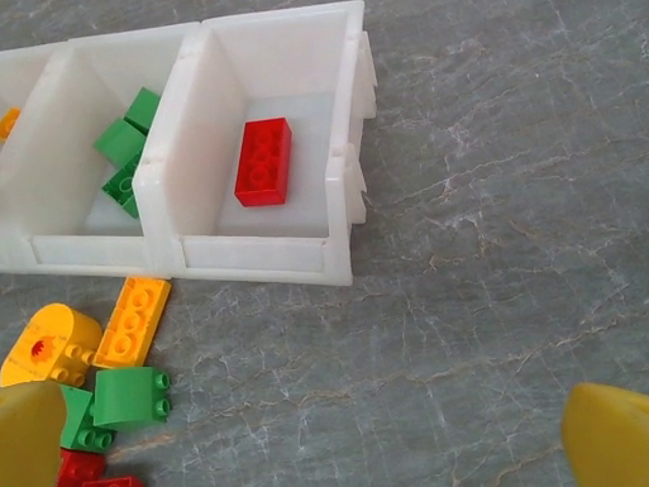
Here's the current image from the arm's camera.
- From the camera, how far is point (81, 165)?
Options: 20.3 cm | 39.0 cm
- 39.0 cm
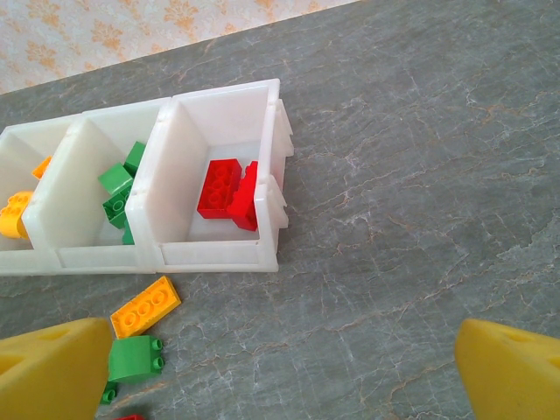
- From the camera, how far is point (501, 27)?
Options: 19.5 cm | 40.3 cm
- 40.3 cm
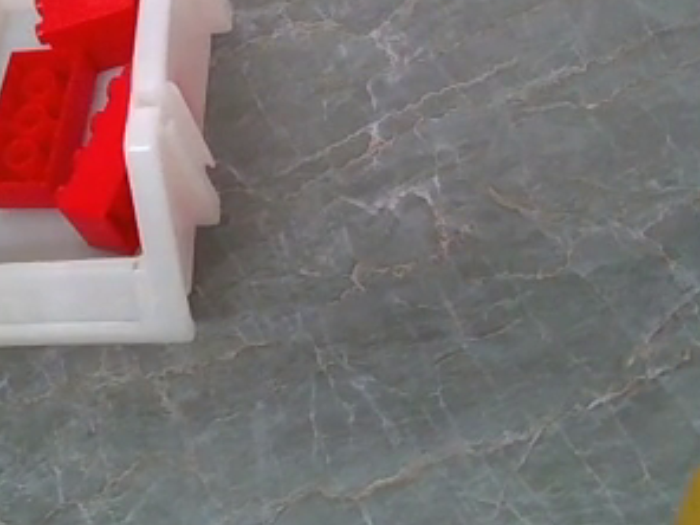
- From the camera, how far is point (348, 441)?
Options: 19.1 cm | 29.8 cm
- 29.8 cm
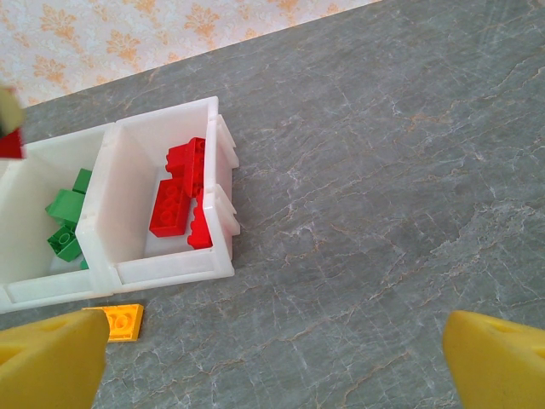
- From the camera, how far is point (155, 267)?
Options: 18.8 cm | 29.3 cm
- 29.3 cm
